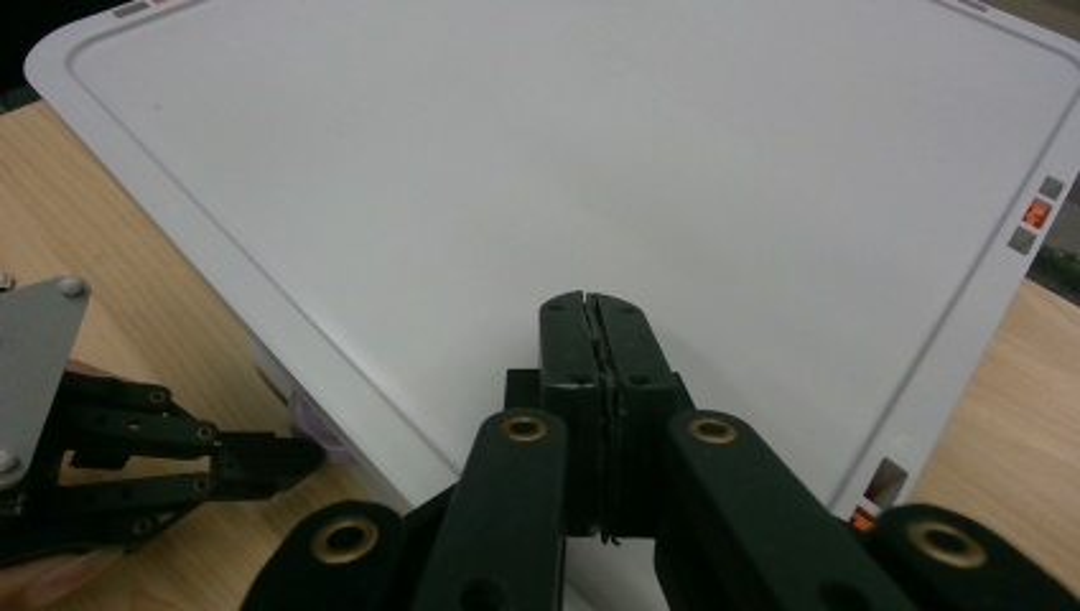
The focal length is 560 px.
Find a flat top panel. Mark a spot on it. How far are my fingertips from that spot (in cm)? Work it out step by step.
Where the fingertips would meet: pixel (582, 337), depth ≈ 11.2 cm
Flat top panel: pixel (574, 154), depth ≈ 14.8 cm
Forward = object depth - fingertip depth = 14.8 - 11.2 = 3.6 cm
Right of the fingertips ≈ 0.1 cm
Down from the fingertips ≈ -4.7 cm
Distance = √(forward² + right² + down²) = √(3.6² + 0.1² + (-4.7)²) = 5.9 cm
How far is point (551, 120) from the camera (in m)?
0.16
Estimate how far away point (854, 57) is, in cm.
18.2
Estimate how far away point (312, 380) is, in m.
0.11
